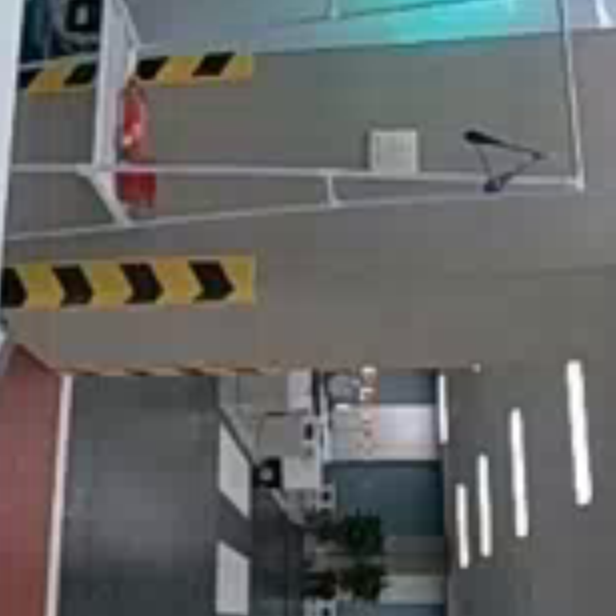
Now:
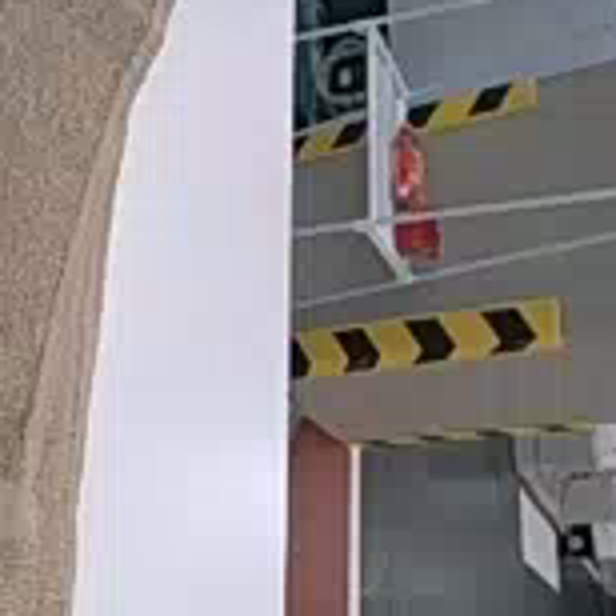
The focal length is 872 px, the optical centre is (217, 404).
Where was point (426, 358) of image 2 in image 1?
[136, 299]
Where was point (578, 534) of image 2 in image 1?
[269, 466]
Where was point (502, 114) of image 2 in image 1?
[221, 80]
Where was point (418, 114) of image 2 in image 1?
[146, 66]
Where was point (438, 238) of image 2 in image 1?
[154, 190]
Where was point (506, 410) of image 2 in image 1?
[205, 353]
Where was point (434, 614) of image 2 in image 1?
[132, 536]
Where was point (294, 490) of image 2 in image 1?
[4, 415]
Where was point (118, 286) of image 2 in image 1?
out of view
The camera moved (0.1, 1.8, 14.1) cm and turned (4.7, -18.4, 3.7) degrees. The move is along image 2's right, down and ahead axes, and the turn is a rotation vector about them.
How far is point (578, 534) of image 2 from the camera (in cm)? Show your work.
In image 1: (269, 466)
Lens distortion: small
With the camera's turn undone = (269, 466) rotated by (-4.7, 18.4, -3.7) degrees = (575, 533)
Parallax in x = 575 - 578 = -3 px, too small to triangulate
Depth ≈ 797.9 cm
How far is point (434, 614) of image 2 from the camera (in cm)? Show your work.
In image 1: (132, 536)
Lens distortion: small
With the camera's turn undone = (132, 536) rotated by (-4.7, 18.4, -3.7) degrees = (428, 611)
Parallax in x = 428 - 434 = -6 px, too small to triangulate
Depth ≈ 383.3 cm
